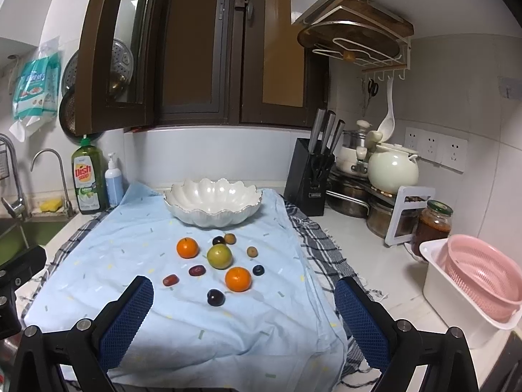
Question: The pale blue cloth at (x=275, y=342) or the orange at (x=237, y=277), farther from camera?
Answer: The orange.

